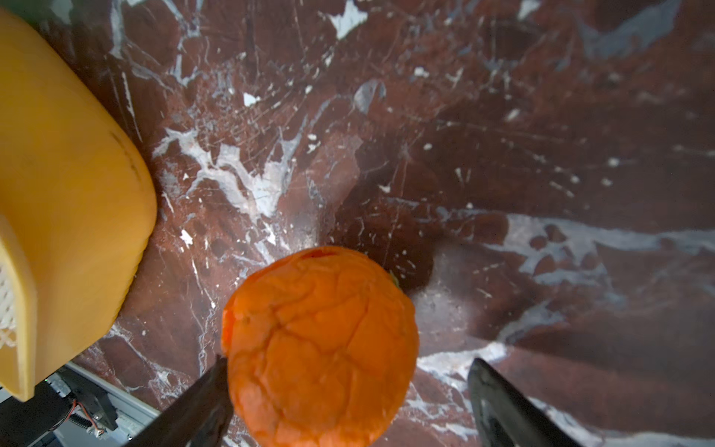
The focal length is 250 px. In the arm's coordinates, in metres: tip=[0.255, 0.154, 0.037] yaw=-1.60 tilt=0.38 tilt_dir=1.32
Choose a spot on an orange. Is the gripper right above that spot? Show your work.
Orange: pixel (321, 339)
Where the gripper would land: (374, 312)
Offset right in the image ~ -0.004 m
Offset up in the image ~ 0.026 m (as if seen from straight overhead; perspective puts the point's pixel below the landing spot)
Image right, in the arm's axes = (cos(yaw), sin(yaw)) = (cos(-1.60), sin(-1.60)) = (-0.029, -1.000)
Image up, in the arm's axes = (-sin(yaw), cos(yaw)) = (1.000, -0.029)
Move = offset right * image right + offset up * image up = -0.004 * (-0.029, -1.000) + 0.026 * (1.000, -0.029) = (0.026, 0.003) m
New position = tip + move = (0.255, 0.154) + (0.026, 0.003) = (0.281, 0.157) m
Distance to move = sqrt(0.026**2 + 0.003**2) = 0.026 m
Lined up (within 0.02 m)? 0.026 >= 0.02, so no
